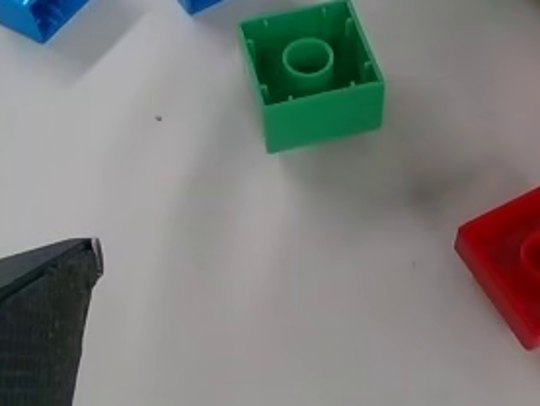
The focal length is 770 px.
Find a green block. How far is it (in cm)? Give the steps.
Location: (316, 81)
Opposite edges: (300, 10), (329, 139)
Apparent size = sqrt((329 - 300)**2 + (139 - 10)**2) = 132 px
Physical size ~ 3.5 cm
Distance = focal length * physical size / apparent size = 770 * 3.5 / 132 = 20.4 cm
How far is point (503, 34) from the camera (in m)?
0.24
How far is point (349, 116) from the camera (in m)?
0.20
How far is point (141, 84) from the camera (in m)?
0.23
